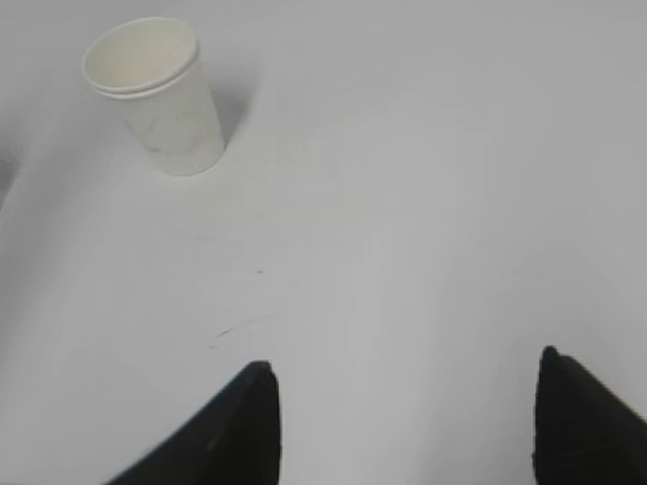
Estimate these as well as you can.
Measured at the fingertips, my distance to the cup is 343 millimeters.
